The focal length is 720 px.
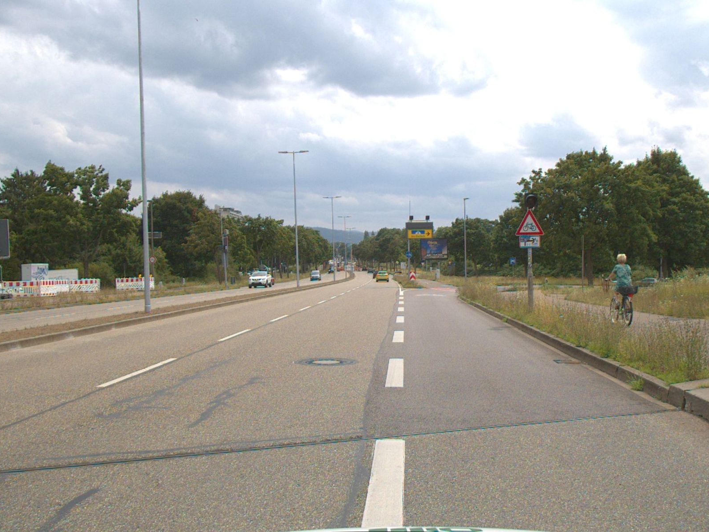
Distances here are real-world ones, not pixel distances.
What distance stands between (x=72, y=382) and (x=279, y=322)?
1142cm

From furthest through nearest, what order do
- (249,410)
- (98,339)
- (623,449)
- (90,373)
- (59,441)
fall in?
1. (98,339)
2. (90,373)
3. (249,410)
4. (59,441)
5. (623,449)

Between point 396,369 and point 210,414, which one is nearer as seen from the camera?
point 210,414

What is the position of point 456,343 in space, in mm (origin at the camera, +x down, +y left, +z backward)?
(1563, -2144, -15014)

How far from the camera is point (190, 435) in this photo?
6.63m

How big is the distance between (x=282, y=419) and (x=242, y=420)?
0.40m

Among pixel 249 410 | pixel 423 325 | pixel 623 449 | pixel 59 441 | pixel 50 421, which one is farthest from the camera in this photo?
pixel 423 325

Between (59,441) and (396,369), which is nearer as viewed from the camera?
(59,441)

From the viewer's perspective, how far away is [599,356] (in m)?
11.6

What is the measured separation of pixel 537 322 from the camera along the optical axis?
60.0ft

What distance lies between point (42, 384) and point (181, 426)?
3828 mm

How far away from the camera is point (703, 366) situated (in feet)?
28.3

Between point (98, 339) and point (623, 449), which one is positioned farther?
point (98, 339)

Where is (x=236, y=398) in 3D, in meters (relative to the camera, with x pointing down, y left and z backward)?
(1.52, 1.41, -8.70)

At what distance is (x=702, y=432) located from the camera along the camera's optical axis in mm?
6695

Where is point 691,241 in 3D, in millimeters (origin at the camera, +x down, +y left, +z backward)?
(-2251, -32904, -68447)

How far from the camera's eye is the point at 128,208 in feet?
234

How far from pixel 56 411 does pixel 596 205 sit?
6177 cm

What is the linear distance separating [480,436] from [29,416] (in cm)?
467

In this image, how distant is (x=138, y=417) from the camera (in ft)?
24.6

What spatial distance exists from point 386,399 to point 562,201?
61720mm

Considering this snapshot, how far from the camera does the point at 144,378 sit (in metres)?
10.3

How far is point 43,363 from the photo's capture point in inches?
476
